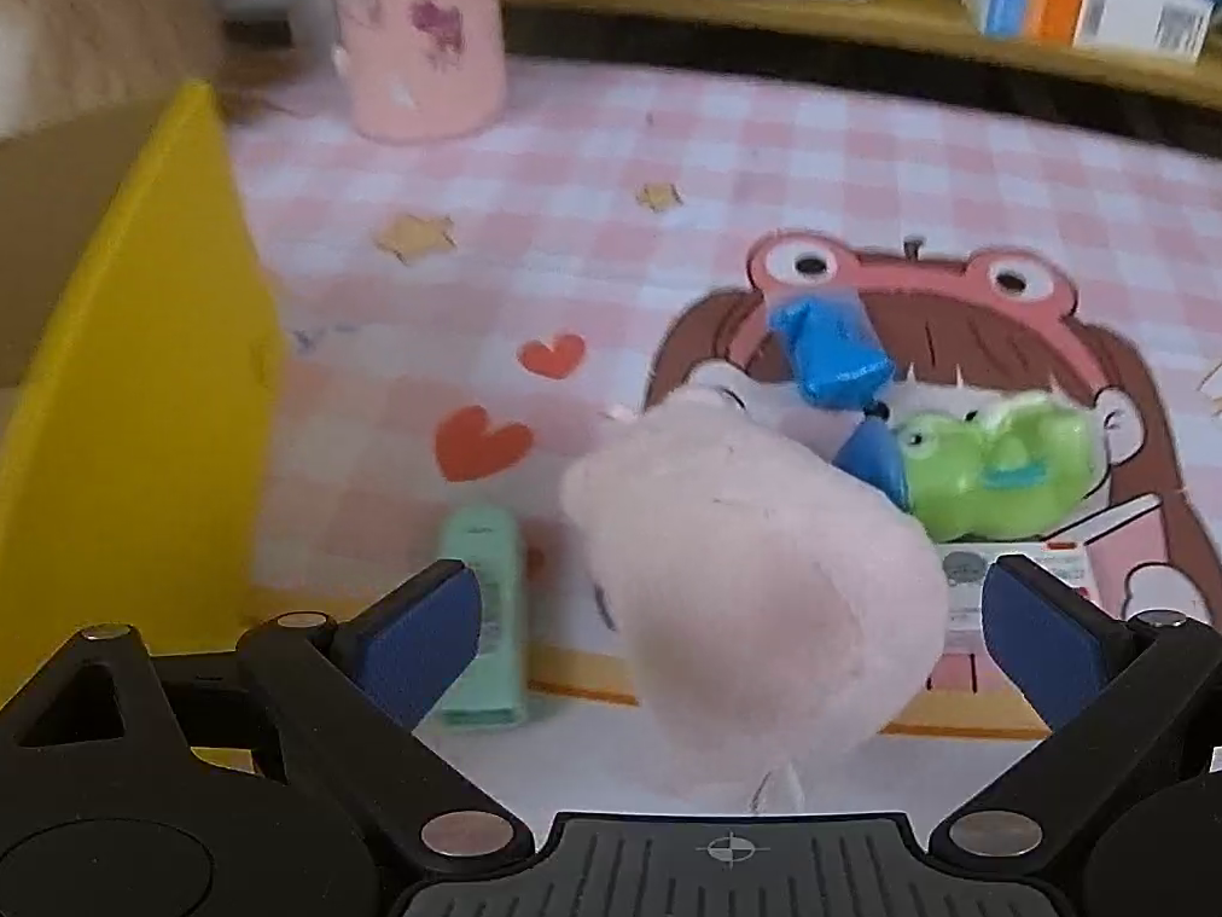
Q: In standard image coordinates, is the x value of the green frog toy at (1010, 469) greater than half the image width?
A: yes
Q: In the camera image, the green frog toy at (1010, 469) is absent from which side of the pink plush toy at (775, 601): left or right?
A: left
